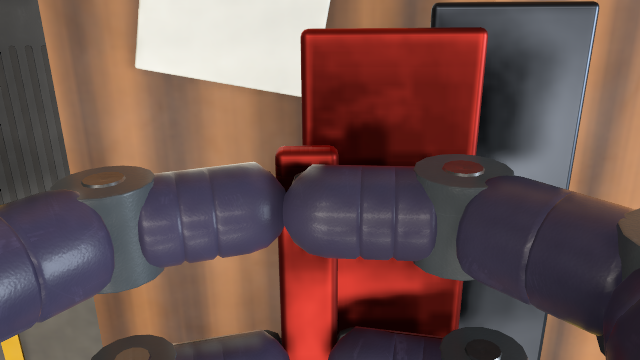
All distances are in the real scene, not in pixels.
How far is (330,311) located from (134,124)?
0.654ft

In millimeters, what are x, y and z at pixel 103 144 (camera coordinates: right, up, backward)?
(-114, 19, -307)

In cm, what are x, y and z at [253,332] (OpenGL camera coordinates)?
(-1.6, -3.7, -14.1)

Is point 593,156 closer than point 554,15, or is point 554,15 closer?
point 554,15

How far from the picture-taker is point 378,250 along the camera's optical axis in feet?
0.37

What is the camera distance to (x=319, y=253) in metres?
0.12

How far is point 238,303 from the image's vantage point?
34.6 centimetres

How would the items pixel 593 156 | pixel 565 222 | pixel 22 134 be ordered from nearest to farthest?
pixel 565 222, pixel 593 156, pixel 22 134

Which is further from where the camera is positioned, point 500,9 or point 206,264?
point 206,264

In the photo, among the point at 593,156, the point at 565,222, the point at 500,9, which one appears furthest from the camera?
the point at 593,156

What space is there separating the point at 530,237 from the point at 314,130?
2.10 inches

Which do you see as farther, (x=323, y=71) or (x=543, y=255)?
(x=323, y=71)

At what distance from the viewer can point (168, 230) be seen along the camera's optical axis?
110 millimetres

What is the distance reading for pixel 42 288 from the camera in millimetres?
95

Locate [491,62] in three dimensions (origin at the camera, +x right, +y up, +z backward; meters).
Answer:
(0.037, 0.026, -0.128)

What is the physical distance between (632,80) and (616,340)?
26.8cm

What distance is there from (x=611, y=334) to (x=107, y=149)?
0.912 feet

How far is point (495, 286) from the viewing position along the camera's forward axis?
0.10 m

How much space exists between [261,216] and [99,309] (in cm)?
26.8

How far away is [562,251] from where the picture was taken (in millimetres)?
92

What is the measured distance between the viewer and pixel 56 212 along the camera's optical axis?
0.327 feet

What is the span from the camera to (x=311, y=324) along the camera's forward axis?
14.3 centimetres
